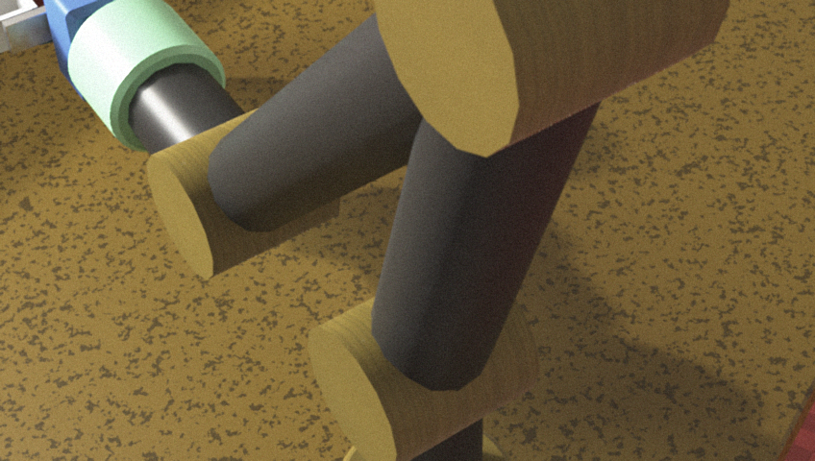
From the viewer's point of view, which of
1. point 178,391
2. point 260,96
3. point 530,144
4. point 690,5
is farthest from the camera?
point 260,96

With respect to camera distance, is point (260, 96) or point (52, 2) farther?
point (260, 96)

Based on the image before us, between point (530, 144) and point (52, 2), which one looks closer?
point (530, 144)

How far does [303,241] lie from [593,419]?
19.2cm

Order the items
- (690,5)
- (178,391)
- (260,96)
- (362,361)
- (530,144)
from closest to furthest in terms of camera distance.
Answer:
1. (690,5)
2. (530,144)
3. (362,361)
4. (178,391)
5. (260,96)

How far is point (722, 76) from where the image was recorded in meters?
0.83

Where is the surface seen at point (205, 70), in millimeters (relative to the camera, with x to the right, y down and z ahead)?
(-98, -78, 651)

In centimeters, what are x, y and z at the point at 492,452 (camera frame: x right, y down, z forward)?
(3.7, 9.7, 58.9)

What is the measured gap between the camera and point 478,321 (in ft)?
1.46

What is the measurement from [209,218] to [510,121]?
0.29 metres

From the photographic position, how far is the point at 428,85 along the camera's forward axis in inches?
13.50

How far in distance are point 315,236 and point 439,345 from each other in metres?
0.29

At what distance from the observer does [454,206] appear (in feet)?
1.27

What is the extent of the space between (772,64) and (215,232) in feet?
1.36

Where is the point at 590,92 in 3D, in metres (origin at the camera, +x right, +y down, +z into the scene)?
(0.044, -0.033, 0.326)

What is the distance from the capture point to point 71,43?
668 mm

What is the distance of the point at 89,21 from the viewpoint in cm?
65.5

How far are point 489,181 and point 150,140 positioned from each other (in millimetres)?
296

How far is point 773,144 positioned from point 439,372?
0.38 m

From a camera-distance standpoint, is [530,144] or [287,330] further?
[287,330]

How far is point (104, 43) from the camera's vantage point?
0.65m

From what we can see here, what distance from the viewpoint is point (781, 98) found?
811 mm

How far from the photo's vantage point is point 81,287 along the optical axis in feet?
2.35
